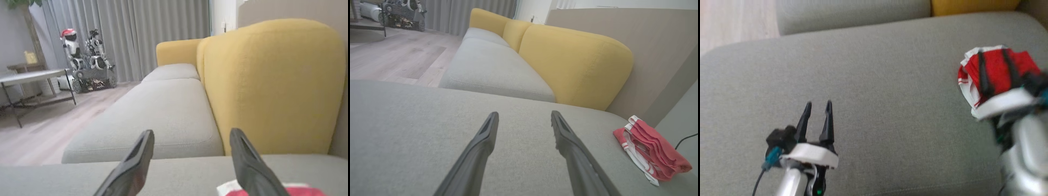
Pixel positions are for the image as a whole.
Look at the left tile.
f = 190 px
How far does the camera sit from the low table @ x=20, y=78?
From the lens, the low table @ x=20, y=78 is about 194 cm away.

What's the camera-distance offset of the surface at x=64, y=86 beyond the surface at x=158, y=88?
With the surface at x=158, y=88 set to zero depth, the surface at x=64, y=86 sits at 224 cm.

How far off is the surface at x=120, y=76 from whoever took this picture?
The surface at x=120, y=76 appears at a camera distance of 394 cm.

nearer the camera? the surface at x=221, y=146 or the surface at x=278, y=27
Looking at the surface at x=221, y=146 and the surface at x=278, y=27, what sits nearer the lens is the surface at x=278, y=27.

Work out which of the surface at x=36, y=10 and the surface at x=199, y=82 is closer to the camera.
Of the surface at x=36, y=10 and the surface at x=199, y=82, the one in front from the camera's view is the surface at x=199, y=82.

